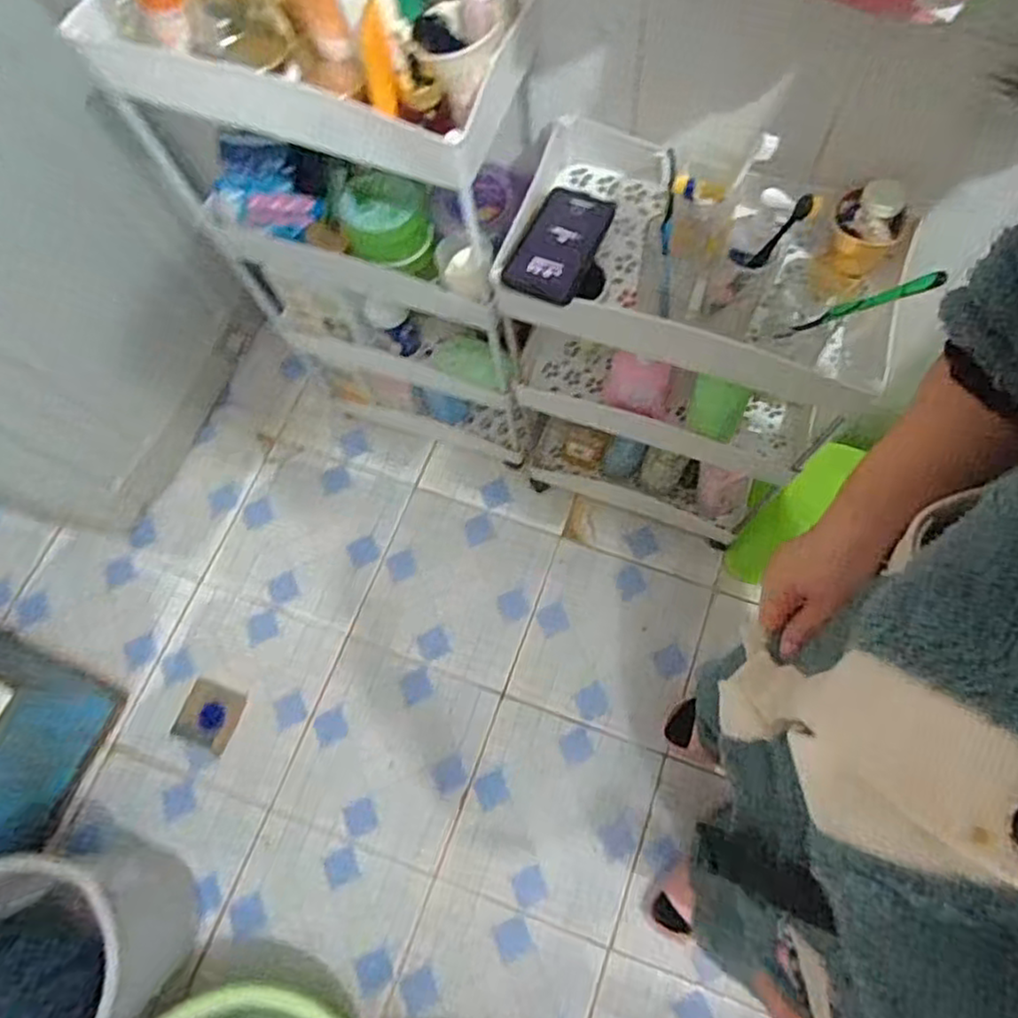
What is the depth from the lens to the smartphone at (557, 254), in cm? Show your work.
Opposite edges: (577, 189), (540, 302)
Real size across the line of sight ≈ 12.1 cm
Size in the image = √((577 - 540)² + (302 - 189)²) = 119 px
Focal length ≈ 700 px
Depth = focal length · real size / size in the image = 700 · 12.1 / 119 = 71.2 cm
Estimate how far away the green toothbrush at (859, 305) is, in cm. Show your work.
Opposite edges: (774, 335), (948, 276)
Real size across the line of sight ≈ 17.3 cm
Size in the image = √((948 - 774)² + (335 - 276)²) = 184 px
Depth = focal length · real size / size in the image = 700 · 17.3 / 184 = 65.8 cm
